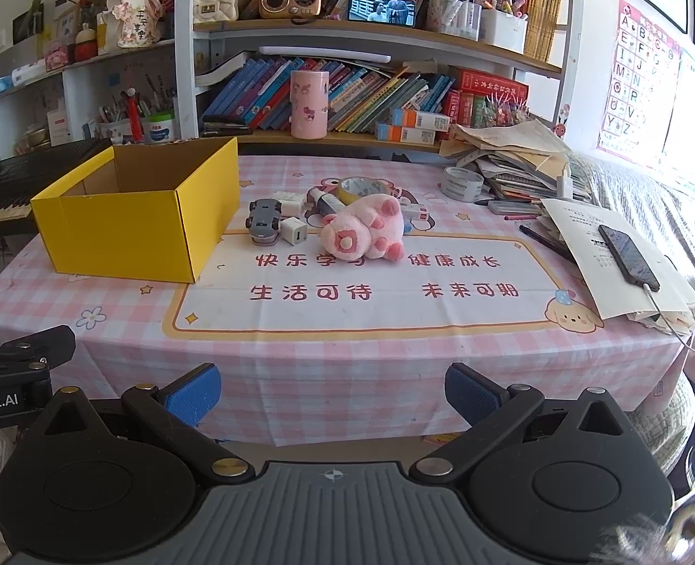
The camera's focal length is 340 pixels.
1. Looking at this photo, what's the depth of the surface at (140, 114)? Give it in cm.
80.9 centimeters.
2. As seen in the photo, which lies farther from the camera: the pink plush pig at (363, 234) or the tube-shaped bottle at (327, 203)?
The tube-shaped bottle.
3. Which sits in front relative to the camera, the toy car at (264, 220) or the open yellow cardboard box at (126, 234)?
The open yellow cardboard box.
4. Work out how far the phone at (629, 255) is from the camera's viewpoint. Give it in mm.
424 millimeters.
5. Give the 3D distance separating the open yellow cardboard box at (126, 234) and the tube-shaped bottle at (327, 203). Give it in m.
0.285 meters.
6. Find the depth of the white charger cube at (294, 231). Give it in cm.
44.5 centimeters.
